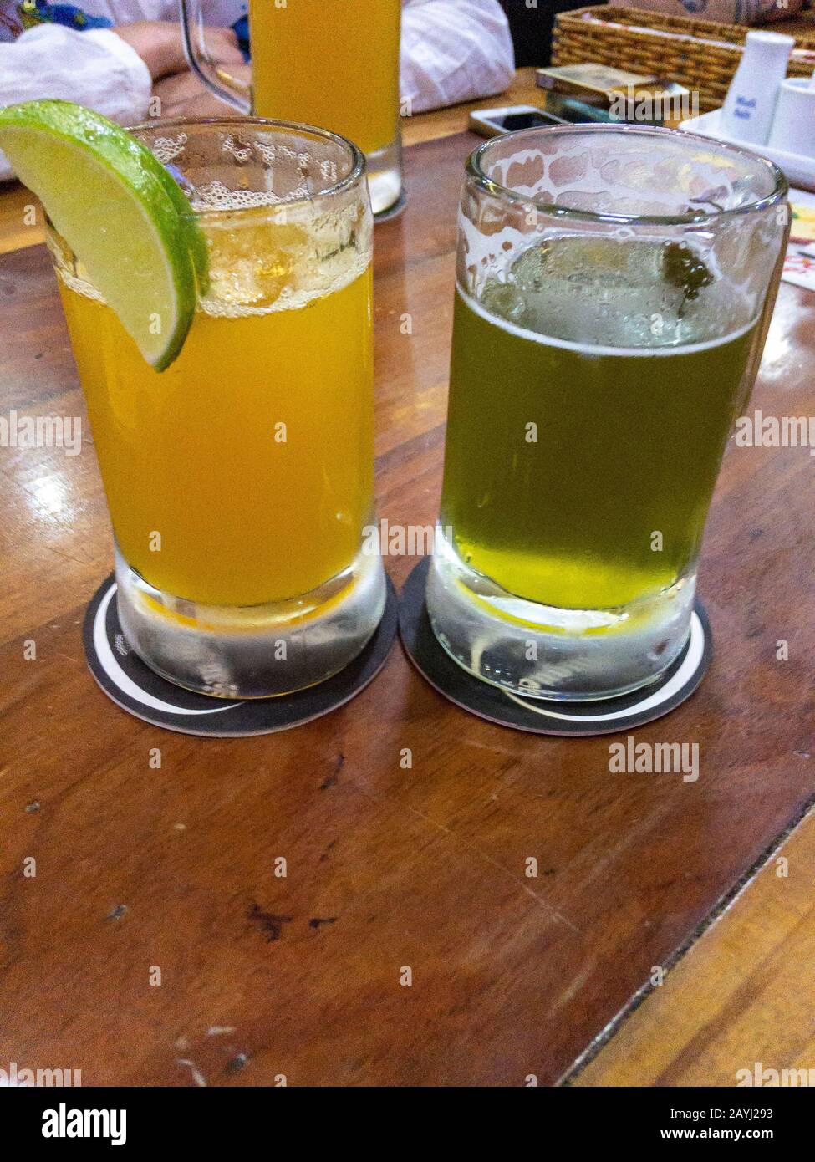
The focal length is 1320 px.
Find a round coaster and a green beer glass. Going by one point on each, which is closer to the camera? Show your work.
Round coaster: pixel (206, 708), depth ≈ 38.1 cm
Green beer glass: pixel (594, 395), depth ≈ 34.2 cm
Depths: 34.2 < 38.1
Answer: green beer glass
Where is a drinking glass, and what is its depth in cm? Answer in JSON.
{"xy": [246, 420], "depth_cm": 34.6}
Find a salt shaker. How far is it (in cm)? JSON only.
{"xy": [756, 87], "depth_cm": 74.6}
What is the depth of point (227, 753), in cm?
36.8
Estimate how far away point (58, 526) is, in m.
0.444
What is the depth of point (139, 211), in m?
0.309
